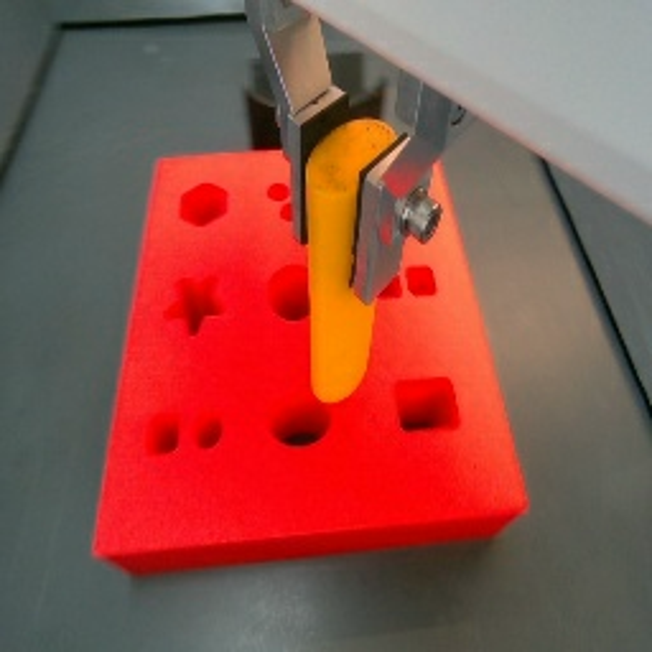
Q: Depth reading at point (146,592) in m?
A: 0.238 m.
Q: Depth reading at point (469,87) in m?
A: 0.069 m.
Q: Depth reading at point (426,362) in m?
A: 0.247 m.
Q: Depth reading at point (327,306) in m?
A: 0.153 m.
